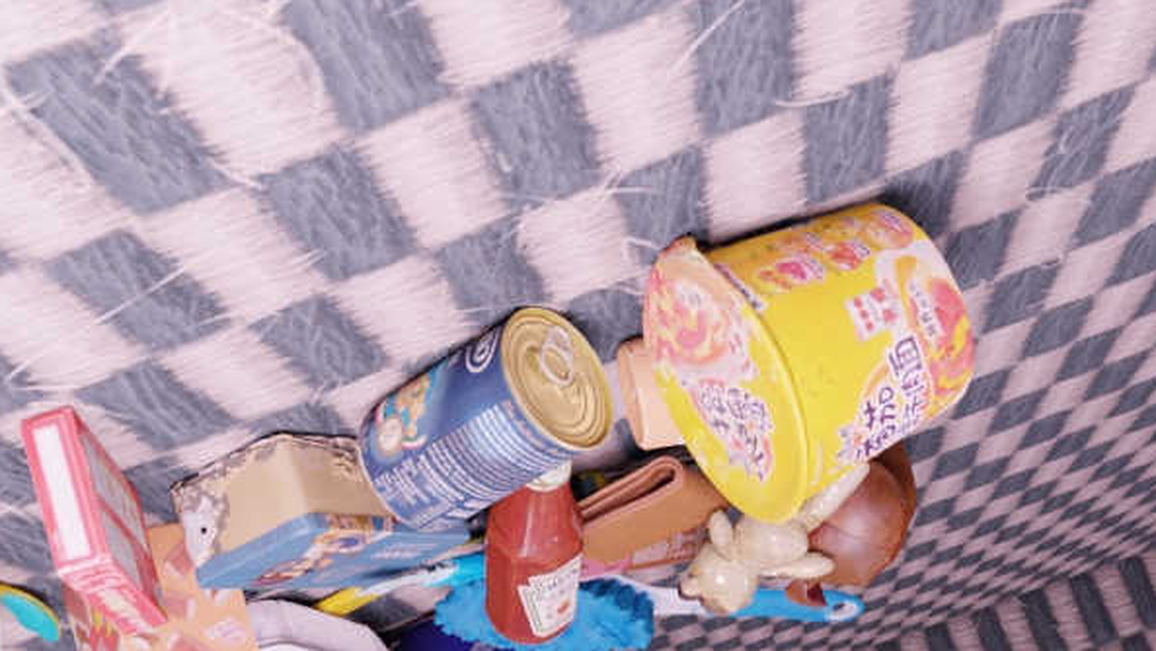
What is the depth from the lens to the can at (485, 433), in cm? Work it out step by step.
Edge pixels: (378, 498), (595, 351)
Actual size across the line of sight ≈ 13.1 cm
Size in the image = √((595 - 378)² + (498 - 351)²) = 262 px
Focal length ≈ 1790 px
Distance from the camera = focal length · actual size / size in the image = 1790 · 13.1 / 262 = 89.5 cm
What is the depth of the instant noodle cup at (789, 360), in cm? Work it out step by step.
Edge pixels: (674, 427), (939, 250)
Actual size across the line of sight ≈ 15.3 cm
Size in the image = √((939 - 674)² + (427 - 250)²) = 319 px
Distance from the camera = focal length · actual size / size in the image = 1790 · 15.3 / 319 = 85.9 cm
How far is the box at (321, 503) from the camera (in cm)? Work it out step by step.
Edge pixels: (237, 588), (469, 531)
Actual size across the line of sight ≈ 13.3 cm
Size in the image = √((469 - 237)² + (588 - 531)²) = 239 px
Distance from the camera = focal length · actual size / size in the image = 1790 · 13.3 / 239 = 99.6 cm
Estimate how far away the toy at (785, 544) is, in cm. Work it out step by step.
Edge pixels: (681, 595), (868, 463)
Actual size across the line of sight ≈ 15.3 cm
Size in the image = √((868 - 681)² + (595 - 463)²) = 229 px
Distance from the camera = focal length · actual size / size in the image = 1790 · 15.3 / 229 = 119.6 cm
